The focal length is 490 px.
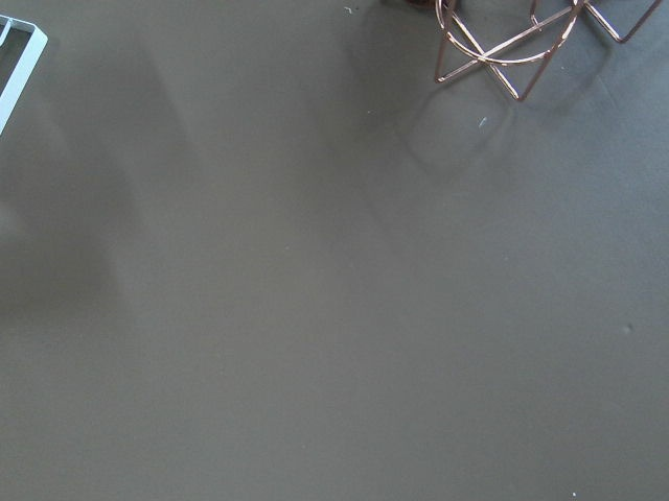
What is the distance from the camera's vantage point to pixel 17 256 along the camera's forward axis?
35.1cm

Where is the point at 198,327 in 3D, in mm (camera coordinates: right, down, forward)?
(-93, 50, 330)

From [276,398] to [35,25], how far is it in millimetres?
345

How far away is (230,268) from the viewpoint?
13.28 inches

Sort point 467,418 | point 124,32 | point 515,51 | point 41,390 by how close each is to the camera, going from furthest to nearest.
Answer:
point 124,32, point 515,51, point 41,390, point 467,418

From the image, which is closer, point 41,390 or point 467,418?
point 467,418

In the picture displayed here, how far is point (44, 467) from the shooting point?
1.039 ft

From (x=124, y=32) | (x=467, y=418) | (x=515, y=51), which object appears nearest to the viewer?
(x=467, y=418)

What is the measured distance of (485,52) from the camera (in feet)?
1.177

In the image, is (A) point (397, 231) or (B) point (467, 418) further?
(A) point (397, 231)

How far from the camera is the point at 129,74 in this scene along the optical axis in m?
0.377

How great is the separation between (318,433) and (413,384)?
0.068 m

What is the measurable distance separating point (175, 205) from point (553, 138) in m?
0.273

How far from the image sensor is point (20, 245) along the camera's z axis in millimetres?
352

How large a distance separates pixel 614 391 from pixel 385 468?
151mm

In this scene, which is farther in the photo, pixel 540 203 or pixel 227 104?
pixel 227 104

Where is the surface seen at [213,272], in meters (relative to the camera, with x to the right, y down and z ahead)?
(-0.084, 0.014, 0.337)

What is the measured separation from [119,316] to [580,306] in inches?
12.15

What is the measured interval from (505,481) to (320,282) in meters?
0.169

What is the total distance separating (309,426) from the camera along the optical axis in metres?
0.311

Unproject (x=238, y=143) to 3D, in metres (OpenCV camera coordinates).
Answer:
(-0.071, -0.081, 0.358)

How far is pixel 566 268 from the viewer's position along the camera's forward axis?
32.1 cm

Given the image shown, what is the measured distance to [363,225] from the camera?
1.106 ft
